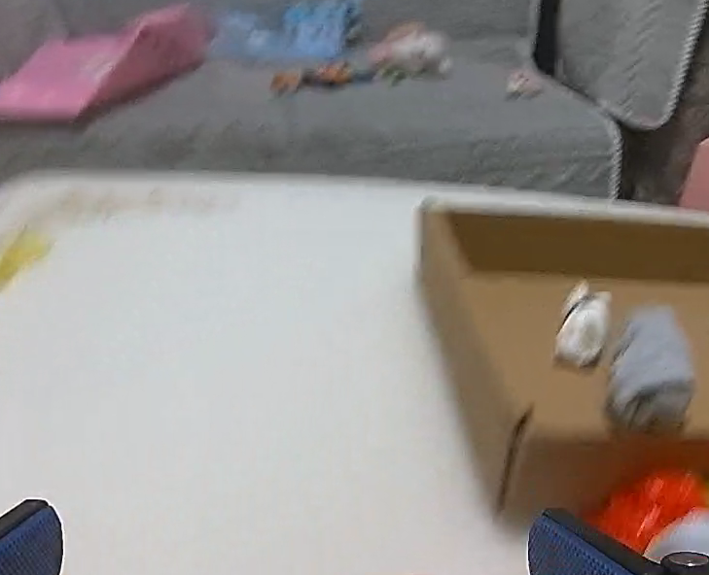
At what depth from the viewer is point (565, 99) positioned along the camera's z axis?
1.316 meters

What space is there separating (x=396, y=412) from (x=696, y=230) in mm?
272

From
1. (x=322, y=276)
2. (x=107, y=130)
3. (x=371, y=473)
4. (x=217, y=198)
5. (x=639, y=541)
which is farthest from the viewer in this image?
(x=107, y=130)

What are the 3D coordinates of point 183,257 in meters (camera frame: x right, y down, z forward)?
(-0.112, -0.020, 0.472)

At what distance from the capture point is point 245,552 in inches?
9.90

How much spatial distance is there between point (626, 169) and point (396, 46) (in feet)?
1.656

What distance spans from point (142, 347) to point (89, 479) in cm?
10.4

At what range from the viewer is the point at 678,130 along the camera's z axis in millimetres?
1216

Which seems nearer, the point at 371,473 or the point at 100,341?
the point at 371,473

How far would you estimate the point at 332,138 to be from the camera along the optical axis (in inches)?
46.84

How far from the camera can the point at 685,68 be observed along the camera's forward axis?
1138 mm

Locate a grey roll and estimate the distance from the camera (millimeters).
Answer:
(651, 370), 317 millimeters

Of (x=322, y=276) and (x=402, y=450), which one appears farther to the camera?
(x=322, y=276)

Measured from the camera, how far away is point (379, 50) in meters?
1.432

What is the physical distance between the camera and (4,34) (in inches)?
49.40

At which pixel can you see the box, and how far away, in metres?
[556,453], 0.253 metres

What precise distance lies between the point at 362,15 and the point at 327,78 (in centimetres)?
35.8

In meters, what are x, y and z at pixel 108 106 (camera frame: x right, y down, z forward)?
(-0.421, -0.322, 1.192)

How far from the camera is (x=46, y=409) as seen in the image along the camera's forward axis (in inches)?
12.50

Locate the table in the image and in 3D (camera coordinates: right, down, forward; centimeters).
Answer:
[148, 387], at (-9.9, 4.7, 33.8)
